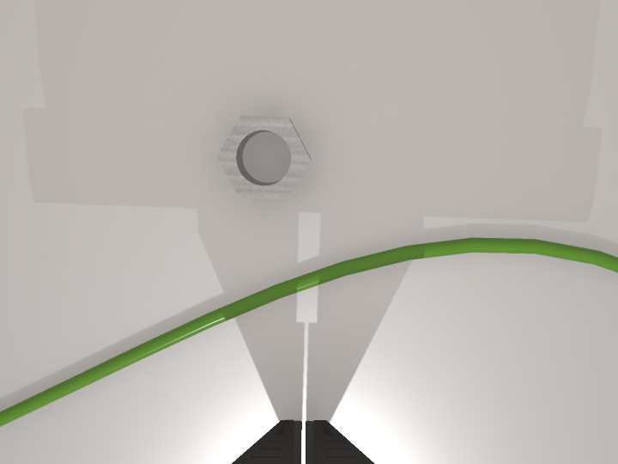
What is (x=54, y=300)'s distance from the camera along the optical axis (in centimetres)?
13.2

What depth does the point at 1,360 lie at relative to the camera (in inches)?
5.32

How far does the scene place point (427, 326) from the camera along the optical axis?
0.13 m

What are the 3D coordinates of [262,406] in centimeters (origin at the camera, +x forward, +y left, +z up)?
(13.6, 1.3, -4.9)

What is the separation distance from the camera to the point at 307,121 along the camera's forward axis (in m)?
0.12

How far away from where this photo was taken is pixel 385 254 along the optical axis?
125 millimetres

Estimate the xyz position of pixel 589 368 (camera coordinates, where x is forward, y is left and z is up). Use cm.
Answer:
(13.3, -7.6, -3.7)

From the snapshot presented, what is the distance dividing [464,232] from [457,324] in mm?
25

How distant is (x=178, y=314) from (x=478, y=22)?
107 millimetres

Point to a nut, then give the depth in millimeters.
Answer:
(236, 162), 115 millimeters

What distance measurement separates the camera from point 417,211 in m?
0.13

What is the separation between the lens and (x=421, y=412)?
136mm

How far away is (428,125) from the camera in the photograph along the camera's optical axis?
4.83 inches
